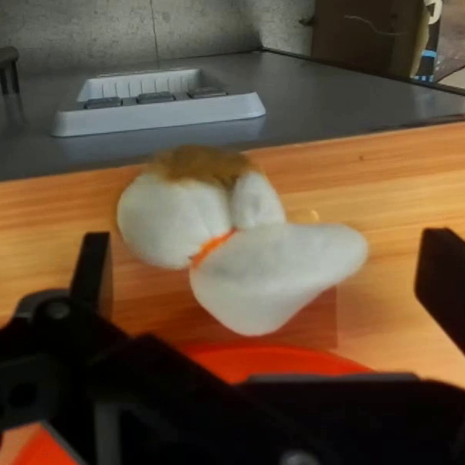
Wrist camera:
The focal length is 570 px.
How far does the toy at (205, 226) extend at its longest, in centimetres? -> ~6.1 cm.
I need the width of the toy at (205, 226). Answer in centimetres. -> ~3.6 cm.
